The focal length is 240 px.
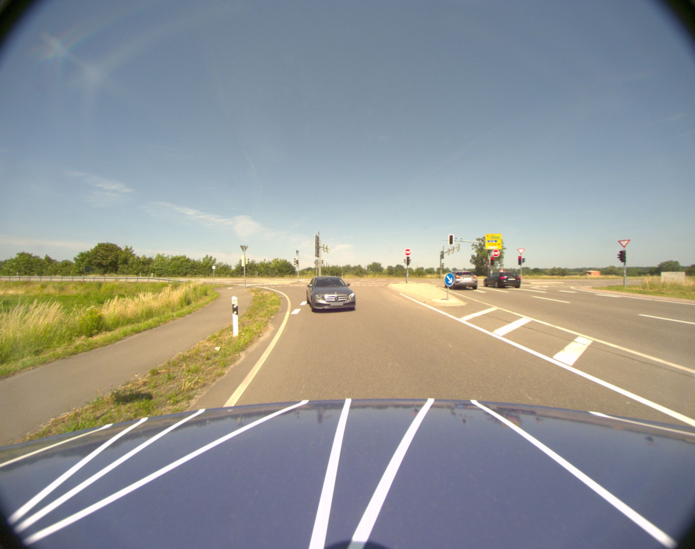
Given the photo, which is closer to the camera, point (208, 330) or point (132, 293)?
point (208, 330)

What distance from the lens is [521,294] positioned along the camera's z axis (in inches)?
613

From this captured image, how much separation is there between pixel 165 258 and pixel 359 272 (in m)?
50.2

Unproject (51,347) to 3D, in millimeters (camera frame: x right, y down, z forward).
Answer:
(-8081, 1914, 6642)

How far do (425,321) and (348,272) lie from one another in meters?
49.3

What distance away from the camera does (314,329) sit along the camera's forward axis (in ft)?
24.9

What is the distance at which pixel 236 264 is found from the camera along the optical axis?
59922 mm

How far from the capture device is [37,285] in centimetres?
3636

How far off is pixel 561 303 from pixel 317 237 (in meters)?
27.3

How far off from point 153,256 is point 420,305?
250 feet

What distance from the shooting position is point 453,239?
31.3 metres

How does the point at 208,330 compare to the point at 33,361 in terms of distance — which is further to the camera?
the point at 208,330

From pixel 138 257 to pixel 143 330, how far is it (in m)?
73.9

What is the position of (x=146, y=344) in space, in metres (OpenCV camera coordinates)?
(-5.85, 1.93, 7.06)

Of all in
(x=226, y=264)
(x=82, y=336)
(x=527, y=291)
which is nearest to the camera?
(x=82, y=336)

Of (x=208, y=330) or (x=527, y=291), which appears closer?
(x=208, y=330)

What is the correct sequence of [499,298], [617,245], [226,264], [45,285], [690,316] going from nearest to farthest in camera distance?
[690,316] → [499,298] → [617,245] → [45,285] → [226,264]

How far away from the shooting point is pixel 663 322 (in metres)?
7.20

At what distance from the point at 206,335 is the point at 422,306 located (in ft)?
29.6

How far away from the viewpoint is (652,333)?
237 inches

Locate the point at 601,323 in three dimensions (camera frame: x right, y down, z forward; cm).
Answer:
(732, 135, 708)

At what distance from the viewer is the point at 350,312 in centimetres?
1055

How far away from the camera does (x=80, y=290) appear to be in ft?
112
